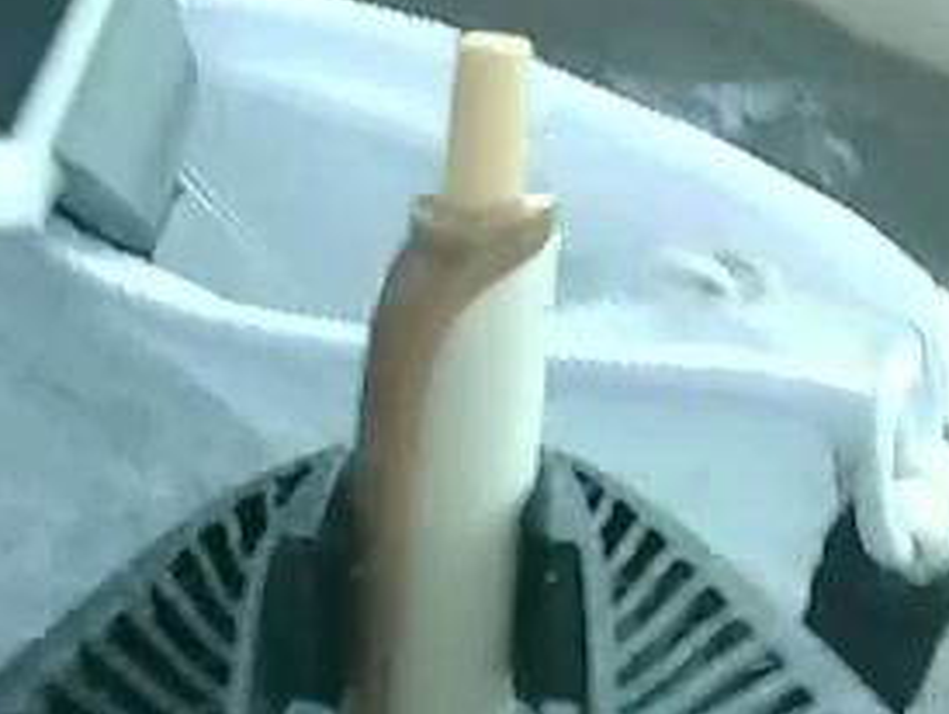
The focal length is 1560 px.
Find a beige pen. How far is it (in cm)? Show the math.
Position in the image: (445, 299)
Edges: (358, 524), (517, 537)
Size in pixels = √((517 - 358)² + (537 - 524)²) = 160 px
Physical size ≈ 1.2 cm
Depth = focal length · physical size / size in pixels = 1560 · 1.2 / 160 = 11.7 cm
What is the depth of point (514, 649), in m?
0.123
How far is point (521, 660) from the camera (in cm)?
12.1
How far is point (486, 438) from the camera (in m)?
0.116
